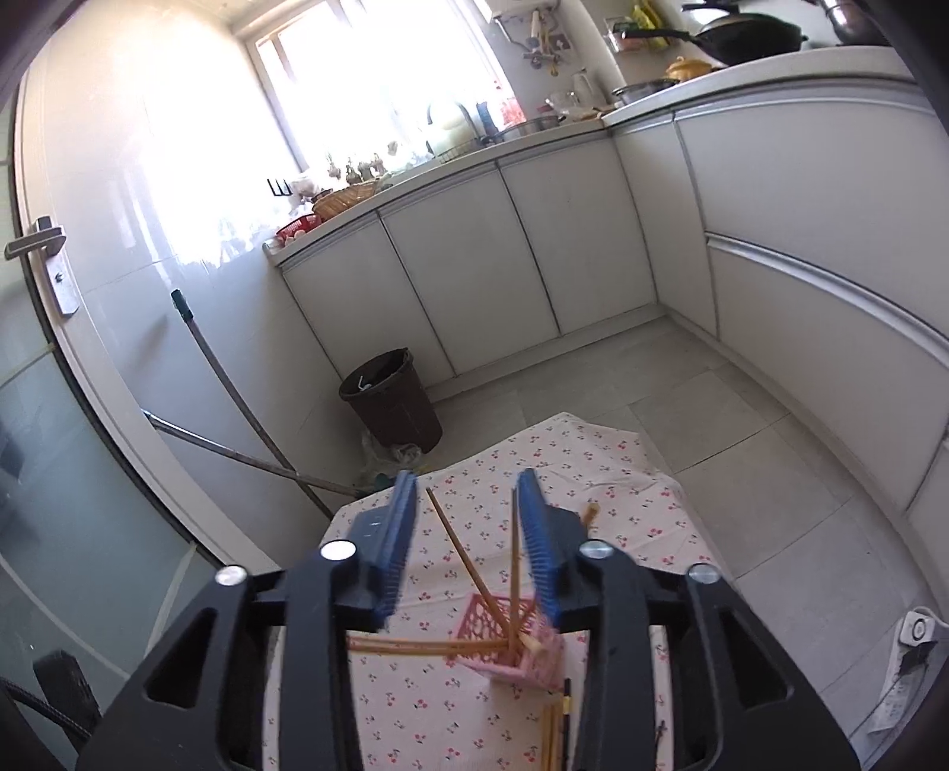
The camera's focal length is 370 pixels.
the dark bin, width
A) 4.9 centimetres
B) 21.4 centimetres
C) 10.3 centimetres
D) 44.7 centimetres
Answer:
B) 21.4 centimetres
So how far away from us is the basket seen at (344,199) in this picture?
A) 109.2 centimetres
B) 61.8 centimetres
Answer:
A) 109.2 centimetres
